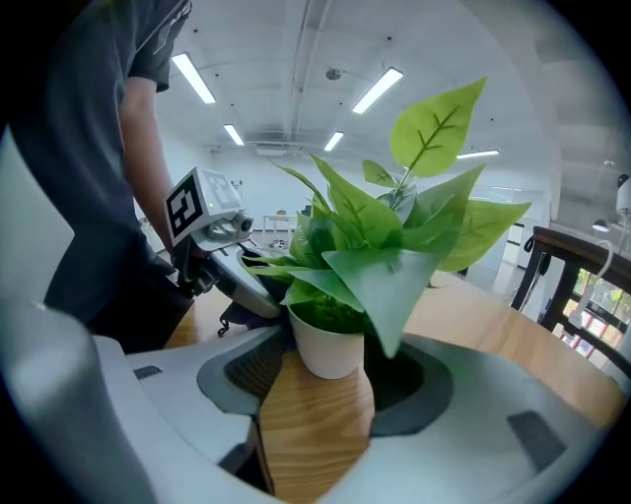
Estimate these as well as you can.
> What is the depth value of the surface at (195, 211)?
A. 5.1 inches
B. 7.6 inches
C. 2.3 inches
D. 3.5 inches
A. 5.1 inches
> What's the range from the camera to the surface at (231, 276)?
A. 2.7 inches
B. 5.6 inches
C. 11.3 inches
D. 22.9 inches
B. 5.6 inches
> What's the distance to the surface at (236, 289) from the camera position?
A. 5.7 inches
B. 11.0 inches
A. 5.7 inches
